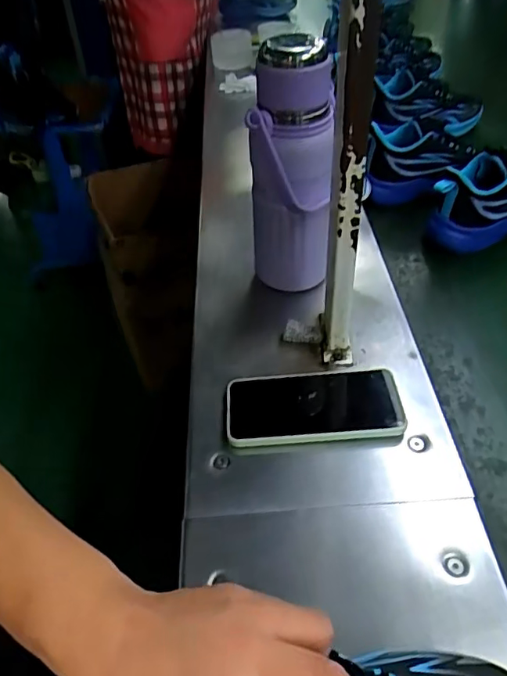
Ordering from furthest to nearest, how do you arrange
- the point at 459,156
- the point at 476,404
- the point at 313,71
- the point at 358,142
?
the point at 459,156, the point at 476,404, the point at 313,71, the point at 358,142

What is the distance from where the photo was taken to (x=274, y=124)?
50.3cm

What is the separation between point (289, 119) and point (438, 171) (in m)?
0.329

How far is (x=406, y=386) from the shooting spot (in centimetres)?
52.0

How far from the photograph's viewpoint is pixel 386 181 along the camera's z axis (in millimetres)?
782

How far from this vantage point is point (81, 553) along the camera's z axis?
0.876 feet

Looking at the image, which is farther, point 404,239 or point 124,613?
point 404,239

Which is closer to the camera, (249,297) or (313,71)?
(313,71)

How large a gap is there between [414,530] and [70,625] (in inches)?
11.45

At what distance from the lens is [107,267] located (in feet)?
4.069

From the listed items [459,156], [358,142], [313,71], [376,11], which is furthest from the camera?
[459,156]

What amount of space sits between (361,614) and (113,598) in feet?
0.796

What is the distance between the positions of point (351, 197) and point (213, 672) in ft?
1.124

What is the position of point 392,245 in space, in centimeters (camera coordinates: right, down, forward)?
(19.0, -12.7, 72.4)

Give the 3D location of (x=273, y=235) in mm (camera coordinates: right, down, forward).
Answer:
(22, -114, 587)

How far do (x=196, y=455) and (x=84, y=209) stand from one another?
3.969 feet

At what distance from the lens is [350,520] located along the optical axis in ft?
1.419

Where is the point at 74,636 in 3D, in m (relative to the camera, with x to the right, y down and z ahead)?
(-0.079, 0.131, 0.233)

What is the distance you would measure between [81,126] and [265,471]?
1254 mm

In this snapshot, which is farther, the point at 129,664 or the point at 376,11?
the point at 376,11

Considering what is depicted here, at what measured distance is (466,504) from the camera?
43.1 cm

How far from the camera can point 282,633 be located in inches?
9.67

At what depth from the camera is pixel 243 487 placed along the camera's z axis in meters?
0.459
